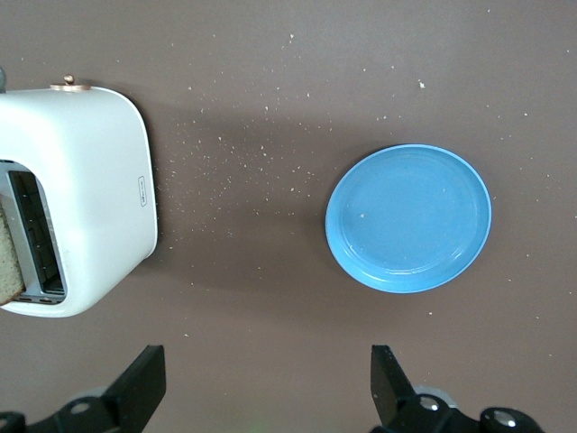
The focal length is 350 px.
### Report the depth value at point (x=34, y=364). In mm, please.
Depth: 628 millimetres.

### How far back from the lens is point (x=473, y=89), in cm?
Roughly 38.7 centimetres.

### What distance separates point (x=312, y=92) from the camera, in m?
It's 0.405 metres away.

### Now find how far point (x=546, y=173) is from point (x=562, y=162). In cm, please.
Straight line: 1.9 centimetres.

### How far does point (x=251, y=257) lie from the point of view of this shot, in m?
The camera is 0.497 metres from point (x=251, y=257).

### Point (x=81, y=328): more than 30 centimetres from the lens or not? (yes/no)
Yes

